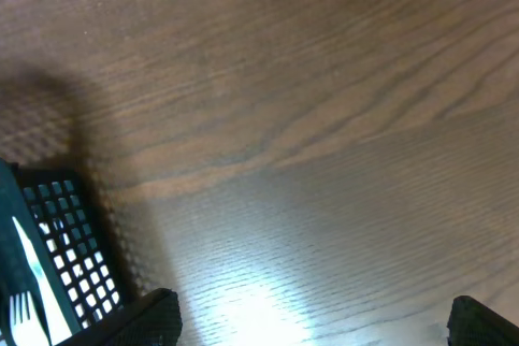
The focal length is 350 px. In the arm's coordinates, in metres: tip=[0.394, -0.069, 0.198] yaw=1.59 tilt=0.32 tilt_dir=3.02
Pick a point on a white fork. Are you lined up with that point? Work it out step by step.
White fork: at (29, 336)
Going straight down, the gripper lands at: (301, 204)
Gap right in the picture ≈ -0.236 m
Gap up in the picture ≈ -0.115 m
Picture right, in the arm's axes = (cos(yaw), sin(yaw)) = (cos(1.59), sin(1.59)) = (-0.019, 1.000)
Picture up, in the arm's axes = (-sin(yaw), cos(yaw)) = (-1.000, -0.019)
Move = gap right × picture right + gap up × picture up = -0.236 × (-0.019, 1.000) + (-0.115) × (-1.000, -0.019) = (0.119, -0.234) m
Target = tip + move = (0.394, -0.069) + (0.119, -0.234) = (0.513, -0.303) m
Length of the move = √(0.119² + (-0.234)²) = 0.263 m
Lined up (within 0.02 m)? 0.263 ≥ 0.02, so no
